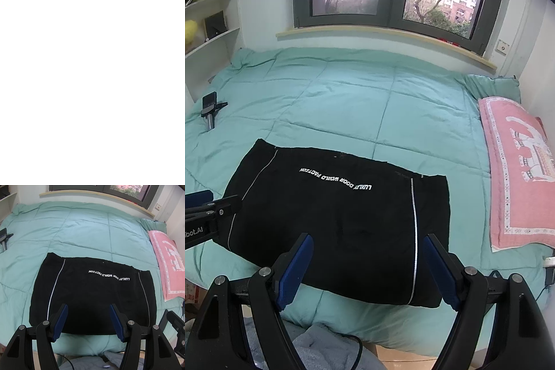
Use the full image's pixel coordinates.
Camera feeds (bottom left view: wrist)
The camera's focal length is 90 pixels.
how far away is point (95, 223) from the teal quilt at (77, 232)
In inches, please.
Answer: It's about 8.0 inches.
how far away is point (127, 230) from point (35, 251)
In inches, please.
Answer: It's about 28.5 inches.
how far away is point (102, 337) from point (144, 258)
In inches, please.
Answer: It's about 22.0 inches.
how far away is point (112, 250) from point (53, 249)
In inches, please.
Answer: It's about 13.1 inches.
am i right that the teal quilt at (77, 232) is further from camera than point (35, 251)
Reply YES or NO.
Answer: YES
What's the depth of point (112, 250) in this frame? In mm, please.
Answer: I'd say 500 millimetres.
